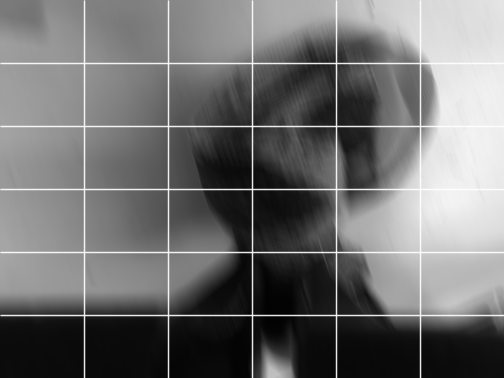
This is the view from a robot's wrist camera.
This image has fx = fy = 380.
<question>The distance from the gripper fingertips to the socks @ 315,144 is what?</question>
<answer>4.6 cm</answer>
